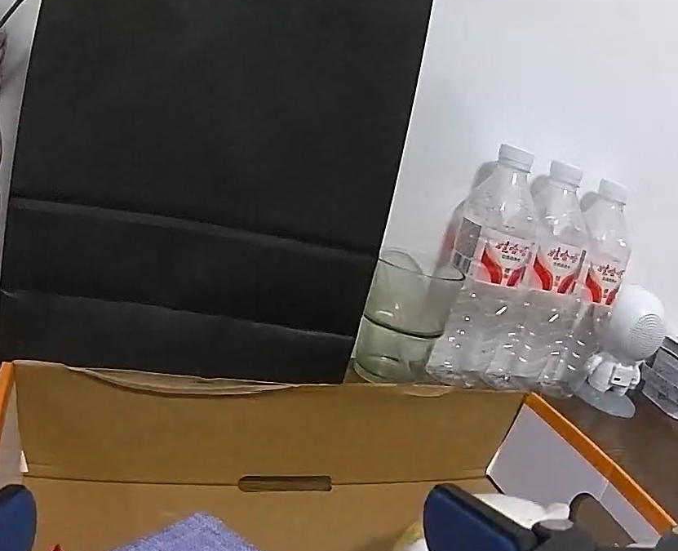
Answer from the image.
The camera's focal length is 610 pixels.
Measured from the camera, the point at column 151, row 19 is 0.35 metres away.
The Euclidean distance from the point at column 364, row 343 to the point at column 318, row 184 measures 0.17 metres.
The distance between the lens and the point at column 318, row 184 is 0.40 metres.
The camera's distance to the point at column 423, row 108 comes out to 0.53 metres.
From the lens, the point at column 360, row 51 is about 0.38 metres away.
